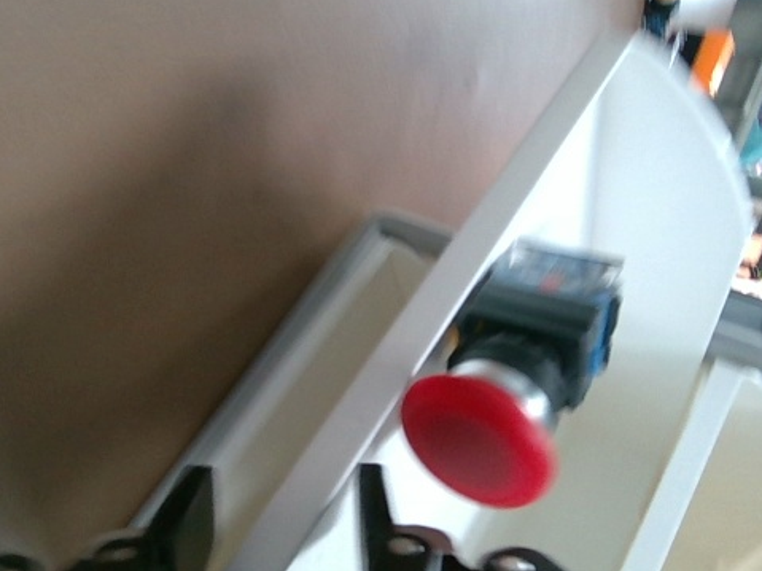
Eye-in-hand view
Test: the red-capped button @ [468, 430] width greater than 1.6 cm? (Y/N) Y
